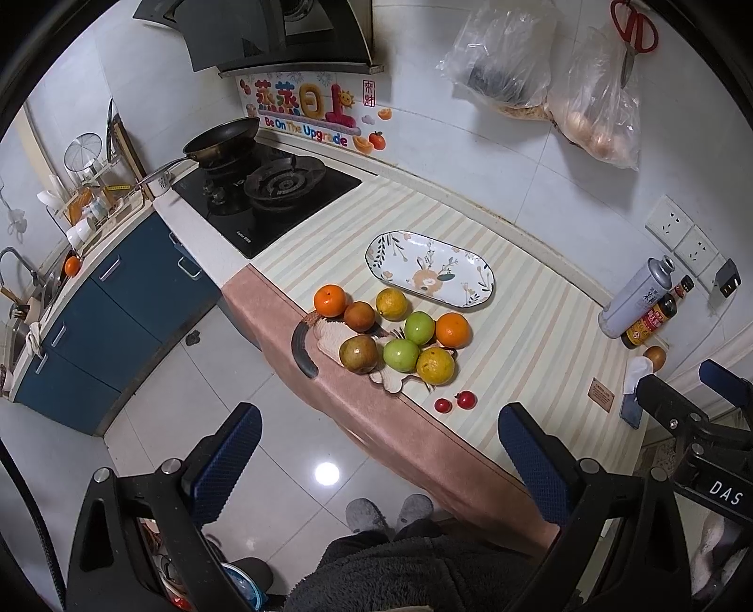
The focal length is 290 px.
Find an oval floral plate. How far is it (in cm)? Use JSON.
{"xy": [419, 264], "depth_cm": 61.8}
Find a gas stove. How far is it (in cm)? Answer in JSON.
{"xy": [212, 189], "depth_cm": 75.4}
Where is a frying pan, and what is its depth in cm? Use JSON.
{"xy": [220, 134], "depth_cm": 87.0}
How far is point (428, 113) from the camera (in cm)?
55.8
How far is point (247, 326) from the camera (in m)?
0.599
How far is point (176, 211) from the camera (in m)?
0.775
